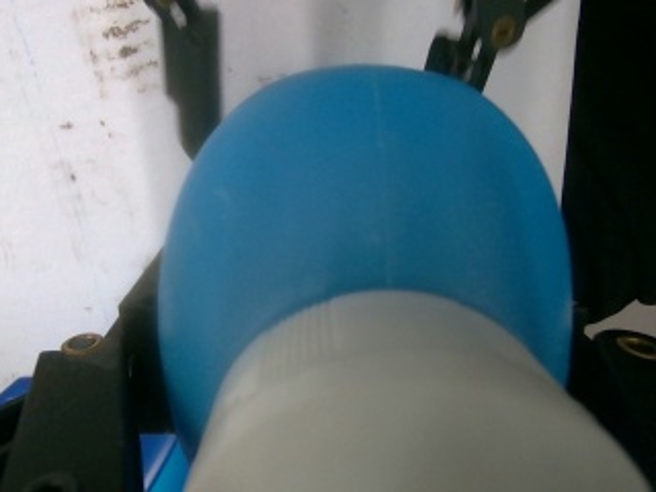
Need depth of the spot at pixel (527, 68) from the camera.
24.4 centimetres
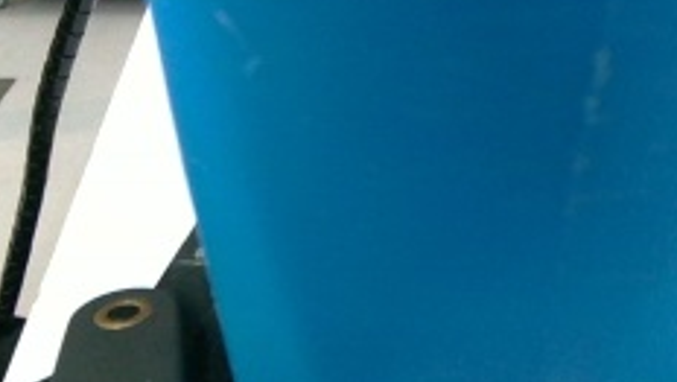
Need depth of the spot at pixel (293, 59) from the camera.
4.0 centimetres
